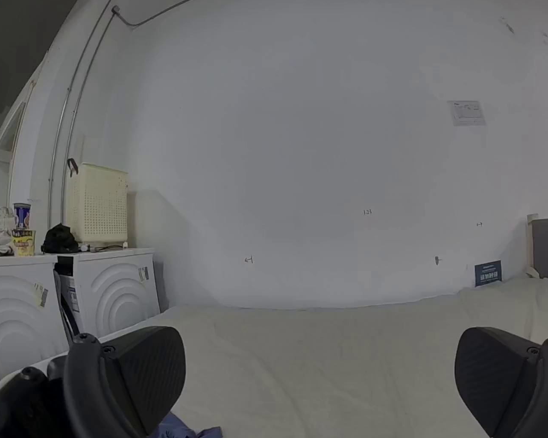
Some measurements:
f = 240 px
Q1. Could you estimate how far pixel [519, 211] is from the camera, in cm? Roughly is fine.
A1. 86 centimetres

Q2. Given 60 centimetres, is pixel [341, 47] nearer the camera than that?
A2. No

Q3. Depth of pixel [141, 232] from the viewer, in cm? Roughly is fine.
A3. 157 centimetres

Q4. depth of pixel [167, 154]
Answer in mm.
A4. 1532 millimetres

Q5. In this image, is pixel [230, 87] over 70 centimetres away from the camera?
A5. Yes

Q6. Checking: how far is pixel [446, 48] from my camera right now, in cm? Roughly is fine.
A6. 101 centimetres

